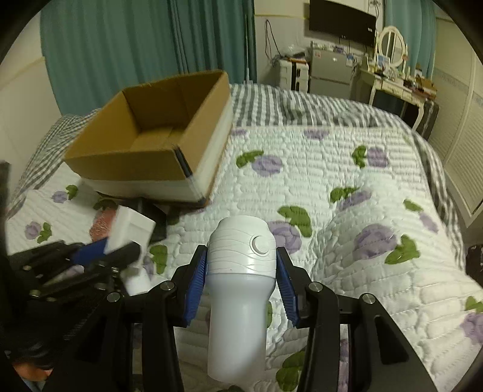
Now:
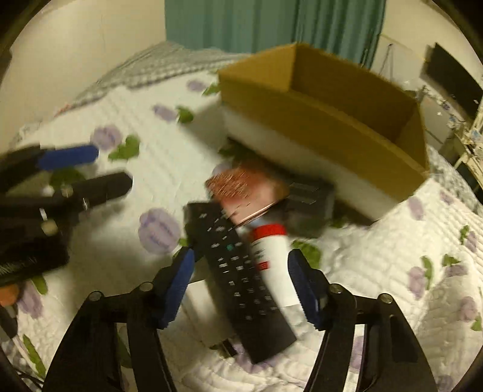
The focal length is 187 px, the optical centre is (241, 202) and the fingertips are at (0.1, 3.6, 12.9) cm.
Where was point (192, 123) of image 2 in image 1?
[76, 195]
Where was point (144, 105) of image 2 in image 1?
[46, 197]
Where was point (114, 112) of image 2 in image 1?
[31, 211]
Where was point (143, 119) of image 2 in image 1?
[47, 209]
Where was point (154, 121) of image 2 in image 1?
[54, 206]
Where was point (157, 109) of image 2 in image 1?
[55, 196]
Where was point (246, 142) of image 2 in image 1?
[101, 193]
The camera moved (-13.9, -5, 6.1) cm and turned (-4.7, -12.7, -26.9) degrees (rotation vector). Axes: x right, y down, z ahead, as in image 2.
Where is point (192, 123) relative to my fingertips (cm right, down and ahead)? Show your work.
Match in image 1: (76, 195)
Lens distortion: too large to triangulate
Depth by eye ~ 24.2 cm
Right of the camera ~ -7.0 cm
Down from the camera ~ -11.3 cm
From the fingertips = (right, down, depth) - fingertips = (-7.0, -11.3, 24.2) - (0.1, 3.6, 12.9) = (-7.1, -14.9, 11.3) cm
Between the fingers? no
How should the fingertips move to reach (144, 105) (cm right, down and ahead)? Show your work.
Match in image 1: (46, 197)
Lens distortion: too large to triangulate
Depth by eye ~ 21.7 cm
Right of the camera ~ -14.2 cm
Down from the camera ~ -14.2 cm
From the fingertips = (right, down, depth) - fingertips = (-14.2, -14.2, 21.7) - (0.1, 3.6, 12.9) = (-14.3, -17.8, 8.8) cm
Between the fingers? no
